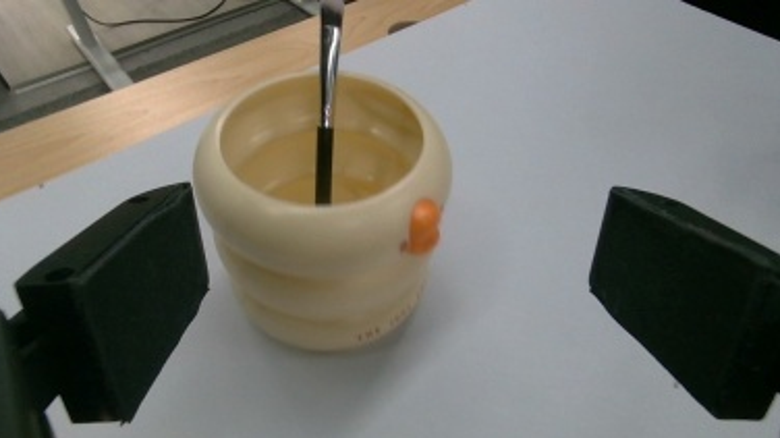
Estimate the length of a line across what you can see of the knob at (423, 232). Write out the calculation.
True size ≈ 2.0 cm
Endpoints: (418, 253), (432, 201)
Apparent size = sqrt((432 - 418)^2 + (253 - 201)^2) = 54 px
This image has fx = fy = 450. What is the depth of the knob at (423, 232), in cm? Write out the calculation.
Depth = focal length * true size / apparent size = 450 * 2.0 / 54 = 16.7 cm
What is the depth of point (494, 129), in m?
0.330
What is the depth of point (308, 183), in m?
0.234
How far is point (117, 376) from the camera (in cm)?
6.8
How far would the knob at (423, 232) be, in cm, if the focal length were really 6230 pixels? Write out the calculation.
Depth = focal length * true size / apparent size = 6230 * 2.0 / 54 = 230.7 cm
